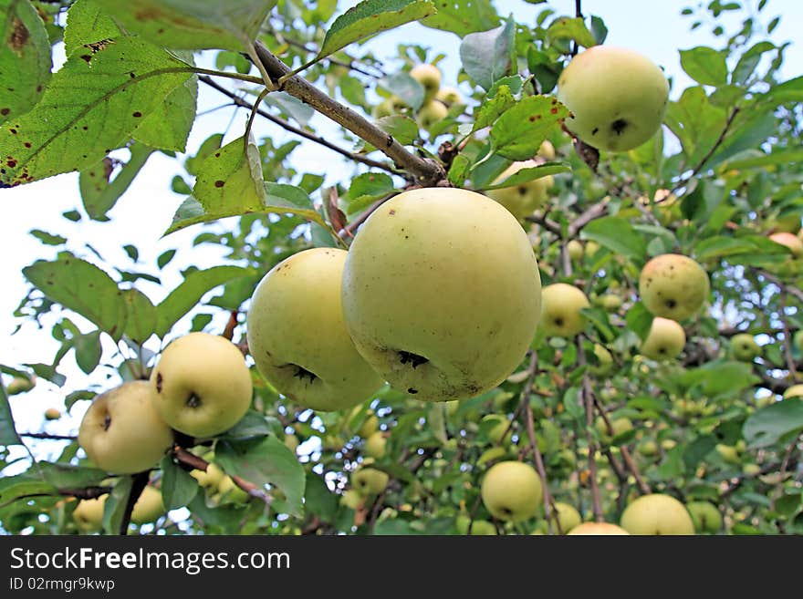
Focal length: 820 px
the apple at pixel (x=441, y=293) aperture needed - 2.8 in
nearest to cam (the apple at pixel (x=441, y=293)|the small unripe apple at pixel (x=613, y=98)) - the apple
Euclidean distance the green leaf at pixel (x=81, y=291) to the apple at pixel (x=441, y=293) - 10.6 in
